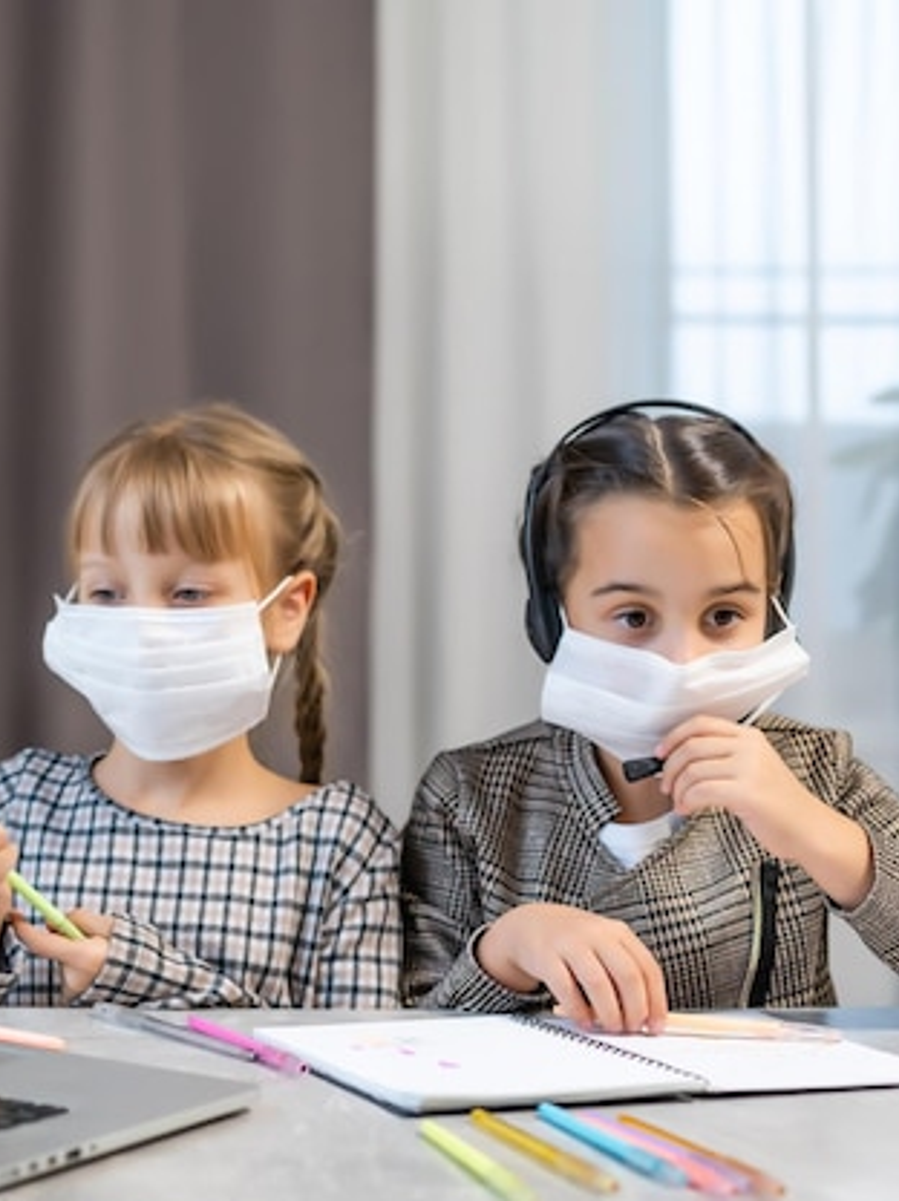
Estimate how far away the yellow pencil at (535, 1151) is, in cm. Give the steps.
Opposite edges: (470, 1112), (618, 1191)
Physical size parallel to the image plane ≈ 7.1 cm
Size in pixels = √((618 - 470)² + (1191 - 1112)²) = 168 px
Focal length ≈ 2010 px
Distance = focal length · physical size / size in pixels = 2010 · 7.1 / 168 = 84.9 cm
